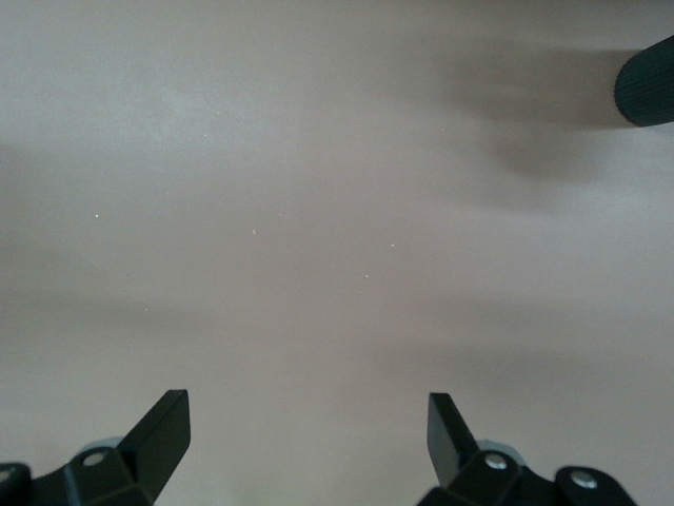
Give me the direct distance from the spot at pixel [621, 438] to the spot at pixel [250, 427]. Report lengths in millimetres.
554 millimetres
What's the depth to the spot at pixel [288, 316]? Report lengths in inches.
22.9 inches
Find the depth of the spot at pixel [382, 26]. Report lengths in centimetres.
51.6 centimetres
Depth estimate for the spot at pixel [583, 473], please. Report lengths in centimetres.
9.7 centimetres
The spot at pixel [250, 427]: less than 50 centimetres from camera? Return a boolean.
false
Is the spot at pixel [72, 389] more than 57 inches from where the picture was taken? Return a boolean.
false
